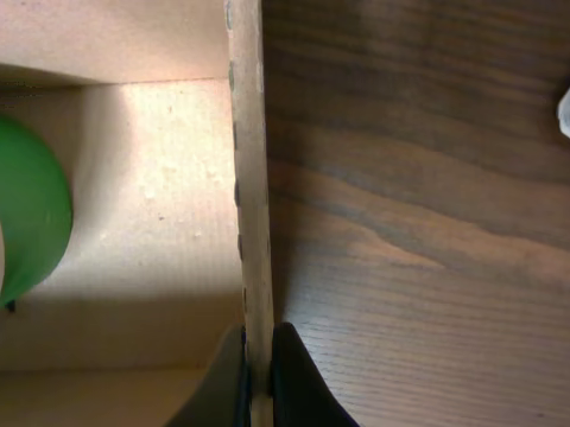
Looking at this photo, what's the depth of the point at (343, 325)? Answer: 180 mm
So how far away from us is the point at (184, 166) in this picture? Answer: 163 mm
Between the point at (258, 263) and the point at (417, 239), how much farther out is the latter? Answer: 99 mm
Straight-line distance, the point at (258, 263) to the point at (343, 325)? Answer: 116 mm
